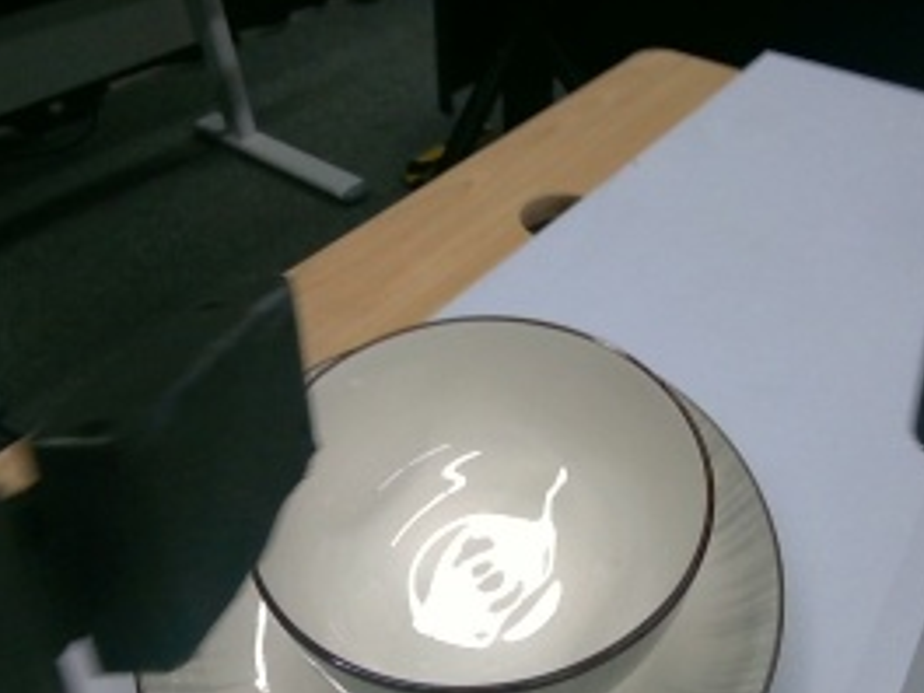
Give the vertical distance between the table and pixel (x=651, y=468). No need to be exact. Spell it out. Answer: Forty-nine millimetres.
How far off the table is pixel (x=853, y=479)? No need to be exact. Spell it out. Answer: Zero millimetres.
